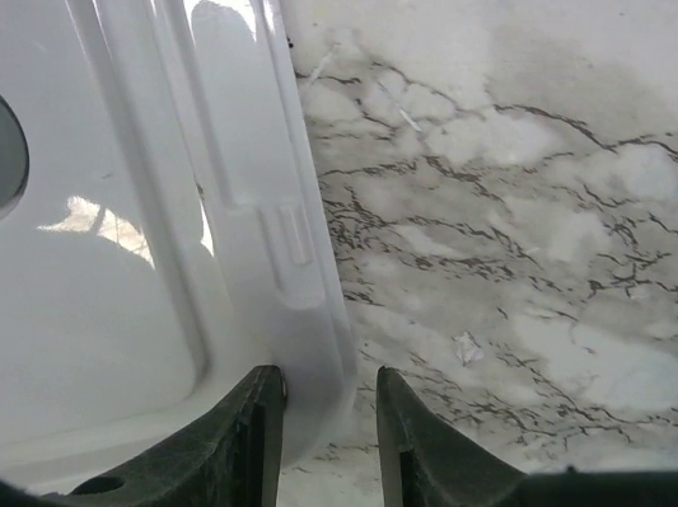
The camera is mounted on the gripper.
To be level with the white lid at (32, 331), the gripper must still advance 0.012 meters.
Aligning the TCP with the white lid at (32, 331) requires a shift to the left.
